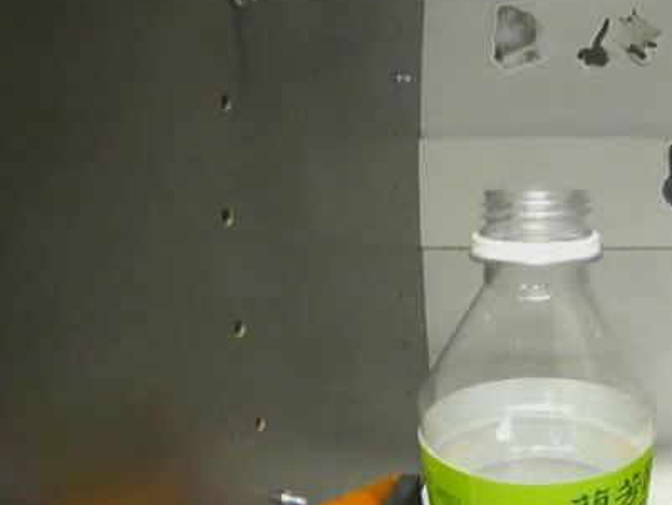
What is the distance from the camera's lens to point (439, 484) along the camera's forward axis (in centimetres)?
12.0

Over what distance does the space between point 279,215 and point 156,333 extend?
0.068 metres

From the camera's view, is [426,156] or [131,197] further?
[426,156]

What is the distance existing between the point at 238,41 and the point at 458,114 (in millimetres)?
206

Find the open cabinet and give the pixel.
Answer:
(113, 180)

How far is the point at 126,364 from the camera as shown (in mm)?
111

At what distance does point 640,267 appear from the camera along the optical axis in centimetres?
28.5

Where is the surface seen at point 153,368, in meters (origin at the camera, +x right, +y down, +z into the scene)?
(-0.045, 0.030, 0.118)

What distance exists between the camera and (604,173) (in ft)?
0.924

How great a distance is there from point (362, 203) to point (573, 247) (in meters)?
0.137

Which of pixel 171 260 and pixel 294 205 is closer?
pixel 171 260

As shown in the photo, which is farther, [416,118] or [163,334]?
[416,118]

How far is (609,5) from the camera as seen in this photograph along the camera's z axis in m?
0.271

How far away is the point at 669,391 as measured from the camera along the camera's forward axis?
293 millimetres

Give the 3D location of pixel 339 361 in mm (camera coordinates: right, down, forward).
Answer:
(-1, 49, 214)

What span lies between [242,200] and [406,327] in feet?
0.562

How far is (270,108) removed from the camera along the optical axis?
0.542 feet

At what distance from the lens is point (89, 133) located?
0.330 ft
